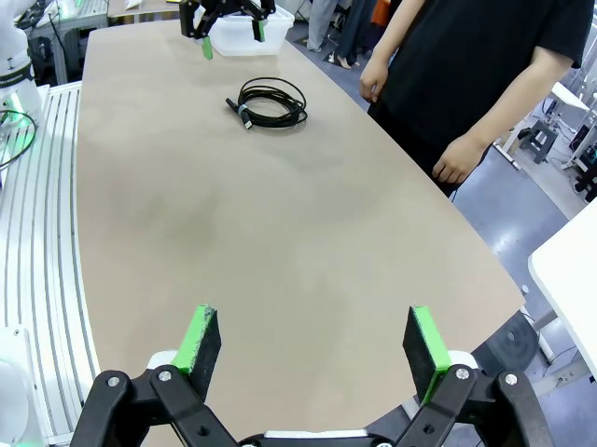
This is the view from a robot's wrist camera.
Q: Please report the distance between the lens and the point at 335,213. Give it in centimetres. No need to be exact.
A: 50 cm
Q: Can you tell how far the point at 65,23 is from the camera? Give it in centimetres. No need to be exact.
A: 131 cm
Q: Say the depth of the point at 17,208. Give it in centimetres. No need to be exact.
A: 53 cm
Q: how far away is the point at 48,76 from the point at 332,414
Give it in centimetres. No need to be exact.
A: 271 cm
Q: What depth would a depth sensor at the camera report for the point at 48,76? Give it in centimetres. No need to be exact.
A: 178 cm
